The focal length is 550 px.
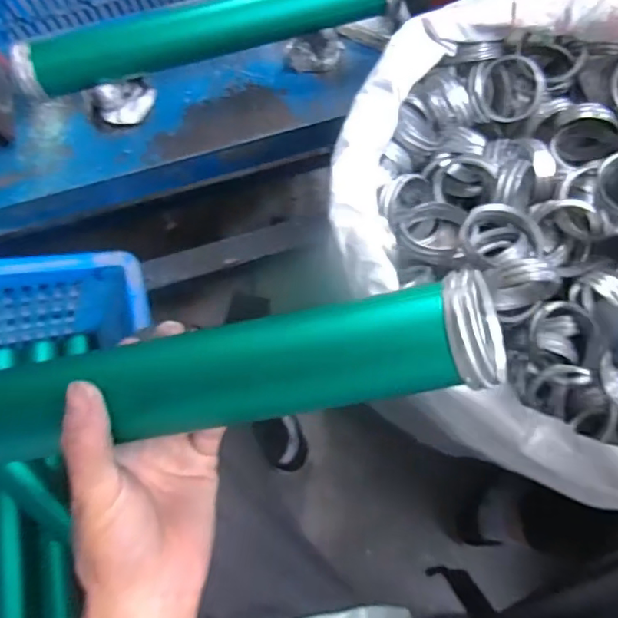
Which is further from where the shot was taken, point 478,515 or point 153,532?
point 478,515

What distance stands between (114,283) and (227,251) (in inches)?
8.07

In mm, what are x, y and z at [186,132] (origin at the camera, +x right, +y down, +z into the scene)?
(-121, -179, 526)

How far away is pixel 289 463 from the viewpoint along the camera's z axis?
0.85 m

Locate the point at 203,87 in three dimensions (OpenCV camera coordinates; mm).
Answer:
(-110, -233, 539)

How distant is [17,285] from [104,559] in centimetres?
44.4

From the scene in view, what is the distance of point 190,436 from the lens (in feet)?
1.16

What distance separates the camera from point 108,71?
512 millimetres

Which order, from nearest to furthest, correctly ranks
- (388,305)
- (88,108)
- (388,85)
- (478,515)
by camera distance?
(388,305) < (388,85) < (88,108) < (478,515)

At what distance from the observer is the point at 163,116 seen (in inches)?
21.01

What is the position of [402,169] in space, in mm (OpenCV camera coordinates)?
(80, -121, 448)

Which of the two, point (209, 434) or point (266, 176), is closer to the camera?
point (209, 434)

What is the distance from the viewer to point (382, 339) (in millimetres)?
285

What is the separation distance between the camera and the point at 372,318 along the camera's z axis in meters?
0.29

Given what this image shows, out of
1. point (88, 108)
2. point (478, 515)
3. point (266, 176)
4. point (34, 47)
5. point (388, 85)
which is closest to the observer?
point (388, 85)

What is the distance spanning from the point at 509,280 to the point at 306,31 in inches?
13.75

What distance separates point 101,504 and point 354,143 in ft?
0.91

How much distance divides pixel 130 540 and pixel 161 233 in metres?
0.82

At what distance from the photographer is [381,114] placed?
0.41 meters

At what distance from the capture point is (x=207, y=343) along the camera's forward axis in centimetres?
30.7

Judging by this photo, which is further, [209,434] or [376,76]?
[376,76]

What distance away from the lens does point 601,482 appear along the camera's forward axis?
13.46 inches

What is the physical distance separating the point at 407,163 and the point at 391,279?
0.464ft
